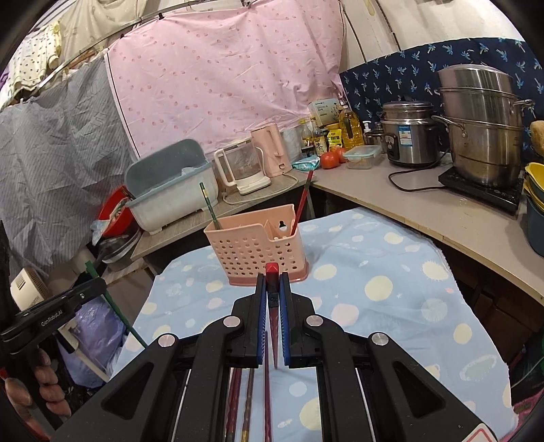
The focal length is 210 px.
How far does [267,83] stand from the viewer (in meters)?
0.971

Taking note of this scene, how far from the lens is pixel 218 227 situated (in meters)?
0.462

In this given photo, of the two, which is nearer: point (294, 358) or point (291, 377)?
point (294, 358)

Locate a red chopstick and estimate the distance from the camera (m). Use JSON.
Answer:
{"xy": [272, 270], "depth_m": 0.116}

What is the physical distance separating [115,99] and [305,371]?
1.294m

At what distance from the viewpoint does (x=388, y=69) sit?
2.357 ft

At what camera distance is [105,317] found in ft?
2.453

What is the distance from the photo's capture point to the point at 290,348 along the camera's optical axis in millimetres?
67

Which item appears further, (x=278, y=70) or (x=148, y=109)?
(x=278, y=70)

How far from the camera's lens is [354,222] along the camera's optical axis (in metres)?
0.561

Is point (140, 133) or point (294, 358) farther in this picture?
point (140, 133)

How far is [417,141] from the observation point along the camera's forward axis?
1.963 feet

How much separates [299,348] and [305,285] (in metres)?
0.356

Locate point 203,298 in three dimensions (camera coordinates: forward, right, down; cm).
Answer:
(46.1, -16.7, 16.4)

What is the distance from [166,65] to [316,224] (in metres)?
1.064

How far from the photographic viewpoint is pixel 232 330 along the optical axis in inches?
2.83

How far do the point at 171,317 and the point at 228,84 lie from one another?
1.071 m

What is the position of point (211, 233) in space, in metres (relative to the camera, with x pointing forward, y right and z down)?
(0.418, -0.126, 0.010)
